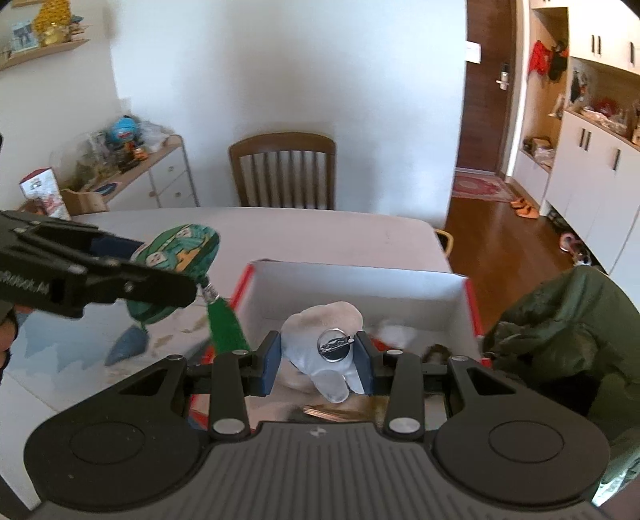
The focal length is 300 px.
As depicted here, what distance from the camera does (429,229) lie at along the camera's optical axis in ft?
1.963

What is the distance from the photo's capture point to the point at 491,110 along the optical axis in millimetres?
2189

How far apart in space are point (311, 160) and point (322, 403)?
1062mm

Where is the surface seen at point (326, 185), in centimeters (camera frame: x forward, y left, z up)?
(120.2, -3.5, 34.0)

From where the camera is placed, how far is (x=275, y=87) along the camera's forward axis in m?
1.075

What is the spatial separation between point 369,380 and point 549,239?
2.411m

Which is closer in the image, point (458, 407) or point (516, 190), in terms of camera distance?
point (458, 407)

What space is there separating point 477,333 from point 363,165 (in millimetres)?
1118

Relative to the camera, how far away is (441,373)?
0.281ft

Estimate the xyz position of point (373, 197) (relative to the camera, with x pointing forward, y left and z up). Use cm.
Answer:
(135.5, -25.7, 32.9)

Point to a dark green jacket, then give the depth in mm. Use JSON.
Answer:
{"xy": [560, 320], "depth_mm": 492}

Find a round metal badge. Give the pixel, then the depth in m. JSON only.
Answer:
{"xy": [335, 345], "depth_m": 0.137}

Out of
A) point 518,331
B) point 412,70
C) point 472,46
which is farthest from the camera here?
point 472,46

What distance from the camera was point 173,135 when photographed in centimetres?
121.1

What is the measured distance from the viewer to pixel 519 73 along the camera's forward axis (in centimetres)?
179.9

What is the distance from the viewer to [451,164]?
1.197 metres

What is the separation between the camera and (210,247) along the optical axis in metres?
0.179

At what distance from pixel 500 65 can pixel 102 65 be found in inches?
117.93

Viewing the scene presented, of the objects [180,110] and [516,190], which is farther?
[516,190]

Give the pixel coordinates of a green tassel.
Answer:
(224,326)
